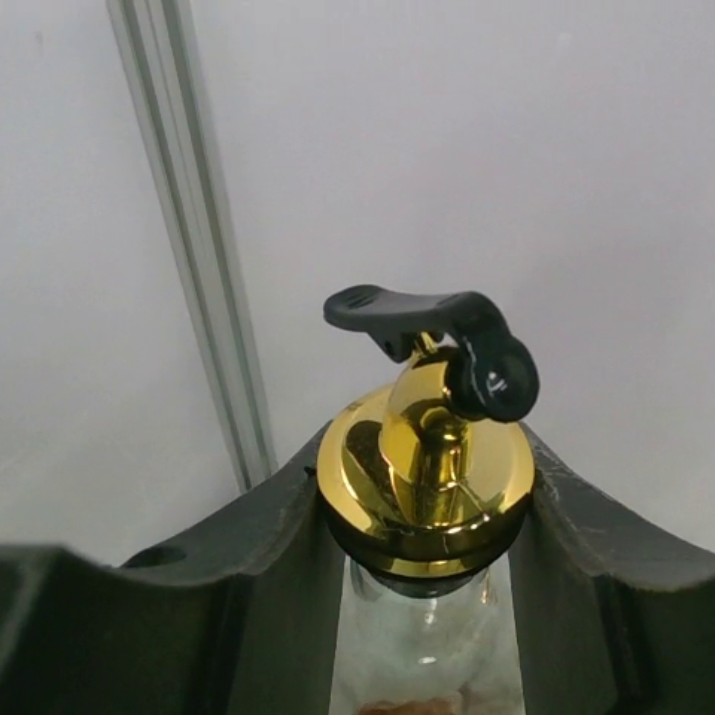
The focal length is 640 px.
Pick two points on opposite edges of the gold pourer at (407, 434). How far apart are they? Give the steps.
Real size ≈ 3.6 cm
Endpoints: (326, 430), (526, 440)
Apparent size = sqrt((526 - 326)^2 + (440 - 430)^2) = 200 px
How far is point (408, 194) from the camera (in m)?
0.363
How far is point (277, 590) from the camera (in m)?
0.073
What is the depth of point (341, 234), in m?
0.403
